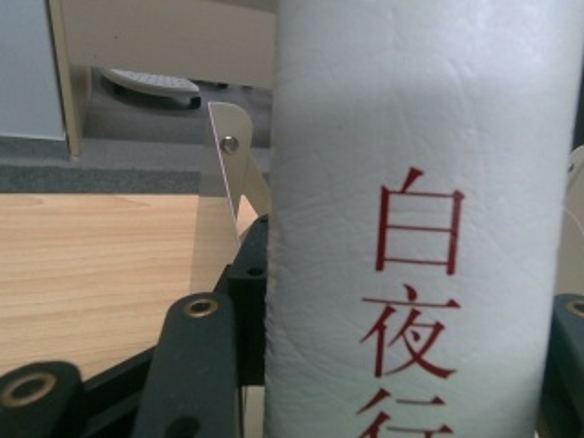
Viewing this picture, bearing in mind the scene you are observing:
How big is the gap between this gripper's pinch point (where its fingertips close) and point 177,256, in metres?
0.259

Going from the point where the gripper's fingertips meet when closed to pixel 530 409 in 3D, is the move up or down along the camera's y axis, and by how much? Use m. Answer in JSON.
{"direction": "down", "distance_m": 0.025}

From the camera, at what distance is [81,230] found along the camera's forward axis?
34.1 cm

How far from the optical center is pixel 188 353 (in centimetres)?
6.4

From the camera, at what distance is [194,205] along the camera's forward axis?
0.403 m

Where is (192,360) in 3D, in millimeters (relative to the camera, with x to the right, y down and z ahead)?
(-15, 22, 63)

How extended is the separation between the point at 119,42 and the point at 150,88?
1.672 feet

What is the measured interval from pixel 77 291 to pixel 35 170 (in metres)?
1.199

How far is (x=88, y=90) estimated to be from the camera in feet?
5.332

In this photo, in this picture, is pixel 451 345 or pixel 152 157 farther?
pixel 152 157

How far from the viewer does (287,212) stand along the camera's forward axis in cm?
6.1

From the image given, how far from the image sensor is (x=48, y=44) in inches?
44.42

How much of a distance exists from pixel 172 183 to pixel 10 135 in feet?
1.581

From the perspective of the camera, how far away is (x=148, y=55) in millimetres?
1251

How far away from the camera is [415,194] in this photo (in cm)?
5.5

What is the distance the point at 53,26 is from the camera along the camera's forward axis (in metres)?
1.101

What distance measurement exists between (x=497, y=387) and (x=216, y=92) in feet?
6.814

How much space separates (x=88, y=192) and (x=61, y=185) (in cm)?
8.2

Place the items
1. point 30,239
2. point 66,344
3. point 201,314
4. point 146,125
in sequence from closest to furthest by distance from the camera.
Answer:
point 201,314, point 66,344, point 30,239, point 146,125

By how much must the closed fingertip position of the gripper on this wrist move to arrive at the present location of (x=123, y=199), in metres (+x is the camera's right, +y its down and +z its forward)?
(-0.175, -0.025, 0.269)

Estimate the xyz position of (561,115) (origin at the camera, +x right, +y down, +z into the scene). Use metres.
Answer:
(0.038, -0.015, 0.052)

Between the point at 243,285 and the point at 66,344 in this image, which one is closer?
the point at 243,285

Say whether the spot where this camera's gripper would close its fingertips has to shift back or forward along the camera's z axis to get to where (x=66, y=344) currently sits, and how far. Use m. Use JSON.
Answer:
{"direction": "forward", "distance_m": 0.151}

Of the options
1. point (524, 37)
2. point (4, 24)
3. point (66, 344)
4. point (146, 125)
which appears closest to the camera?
point (524, 37)

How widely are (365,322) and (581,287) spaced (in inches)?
13.29

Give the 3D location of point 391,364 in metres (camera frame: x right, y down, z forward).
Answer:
(0.016, 0.023, 0.061)

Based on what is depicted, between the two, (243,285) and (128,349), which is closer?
(243,285)
